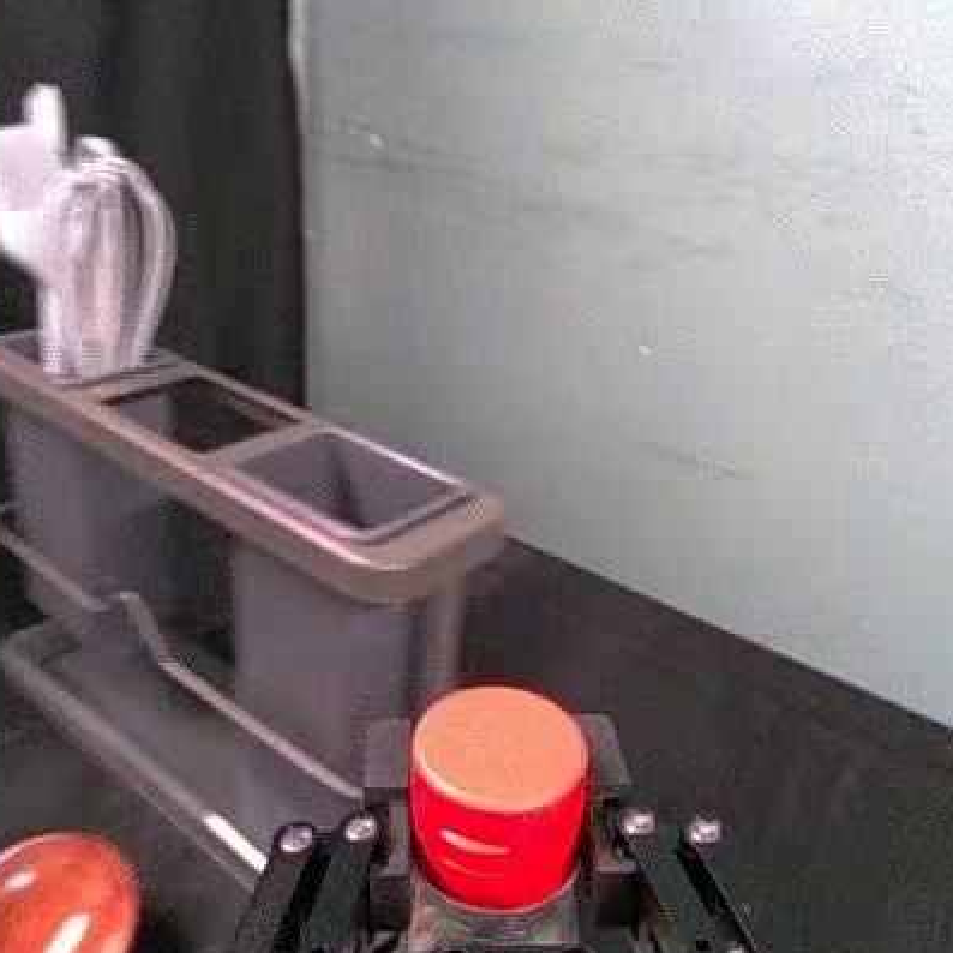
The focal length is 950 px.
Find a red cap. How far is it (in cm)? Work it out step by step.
Pixel: (498, 795)
Endpoints: (493, 908), (506, 687)
Apparent size = sqrt((506 - 493)^2 + (908 - 687)^2) = 221 px
Actual size ≈ 3.0 cm
Depth = focal length * actual size / apparent size = 950 * 3.0 / 221 = 12.9 cm
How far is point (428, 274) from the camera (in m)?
0.967
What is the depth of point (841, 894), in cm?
36.3
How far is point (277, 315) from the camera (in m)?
1.039
